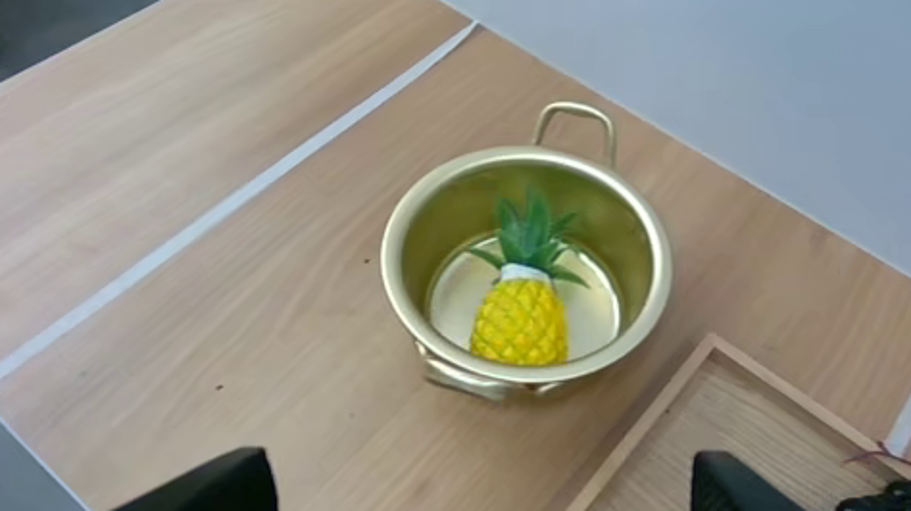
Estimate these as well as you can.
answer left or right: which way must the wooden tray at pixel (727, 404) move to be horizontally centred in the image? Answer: left
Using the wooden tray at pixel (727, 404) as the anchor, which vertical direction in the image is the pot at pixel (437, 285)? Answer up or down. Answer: up
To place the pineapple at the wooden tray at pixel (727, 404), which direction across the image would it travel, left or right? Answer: right
